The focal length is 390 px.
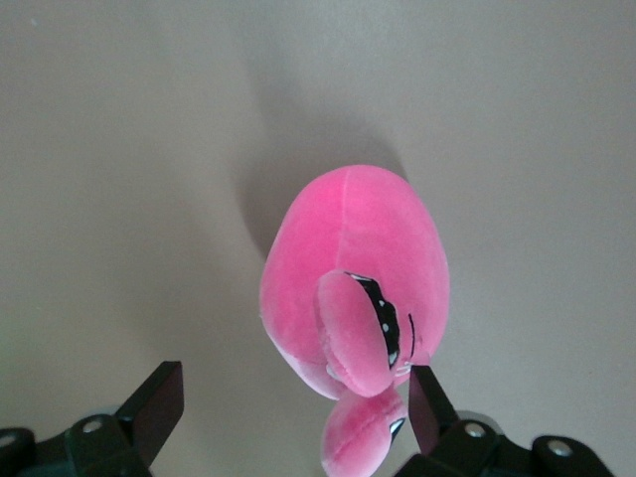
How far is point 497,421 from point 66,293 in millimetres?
488

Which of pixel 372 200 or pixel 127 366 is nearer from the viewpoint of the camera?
pixel 372 200

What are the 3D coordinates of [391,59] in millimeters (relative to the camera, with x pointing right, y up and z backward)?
(57, 148, -310)

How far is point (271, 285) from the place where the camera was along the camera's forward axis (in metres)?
0.27

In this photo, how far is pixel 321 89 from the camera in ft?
1.05

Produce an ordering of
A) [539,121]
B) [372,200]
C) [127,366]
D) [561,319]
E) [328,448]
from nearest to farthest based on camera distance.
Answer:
1. [328,448]
2. [372,200]
3. [539,121]
4. [561,319]
5. [127,366]

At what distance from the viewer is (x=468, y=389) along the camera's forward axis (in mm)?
414

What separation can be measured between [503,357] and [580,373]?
84 millimetres

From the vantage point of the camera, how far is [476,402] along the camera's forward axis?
0.42 m

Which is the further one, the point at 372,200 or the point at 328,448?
the point at 372,200

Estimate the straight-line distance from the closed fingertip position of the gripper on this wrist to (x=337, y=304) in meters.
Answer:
0.04

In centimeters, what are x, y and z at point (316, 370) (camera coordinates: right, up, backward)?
(-0.3, -7.8, -23.6)

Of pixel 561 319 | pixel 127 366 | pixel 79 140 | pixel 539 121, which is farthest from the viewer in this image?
pixel 127 366

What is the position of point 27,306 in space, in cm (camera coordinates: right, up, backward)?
(-31.5, -6.9, -40.9)

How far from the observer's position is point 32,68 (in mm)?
328

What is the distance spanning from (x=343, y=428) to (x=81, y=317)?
33.5 cm

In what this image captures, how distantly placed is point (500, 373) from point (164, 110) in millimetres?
418

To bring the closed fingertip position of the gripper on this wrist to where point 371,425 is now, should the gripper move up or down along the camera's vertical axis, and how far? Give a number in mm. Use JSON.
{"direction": "down", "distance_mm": 35}

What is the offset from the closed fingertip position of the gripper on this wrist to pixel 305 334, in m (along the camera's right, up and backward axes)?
(0.001, 0.006, -0.072)

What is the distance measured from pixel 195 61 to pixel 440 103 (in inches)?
8.15

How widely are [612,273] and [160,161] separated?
433 millimetres

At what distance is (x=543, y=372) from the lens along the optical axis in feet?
1.32

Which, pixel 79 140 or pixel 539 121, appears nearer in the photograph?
pixel 539 121

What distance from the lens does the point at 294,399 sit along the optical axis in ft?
1.41

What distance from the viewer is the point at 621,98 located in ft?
1.02

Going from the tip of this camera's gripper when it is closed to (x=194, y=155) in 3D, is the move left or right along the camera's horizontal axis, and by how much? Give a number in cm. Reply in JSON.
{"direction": "left", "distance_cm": 10.3}

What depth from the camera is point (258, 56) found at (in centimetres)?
31.4
